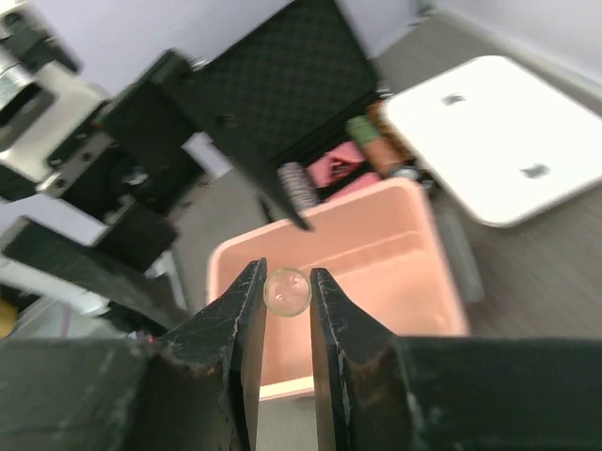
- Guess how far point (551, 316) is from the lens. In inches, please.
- approx. 18.3 in
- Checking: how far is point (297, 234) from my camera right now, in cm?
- approx. 54.3 cm
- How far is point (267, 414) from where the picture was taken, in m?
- approx. 0.567 m
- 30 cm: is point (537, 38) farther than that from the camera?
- yes
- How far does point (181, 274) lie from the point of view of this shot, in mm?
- approx. 784 mm
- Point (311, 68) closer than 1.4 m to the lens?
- yes
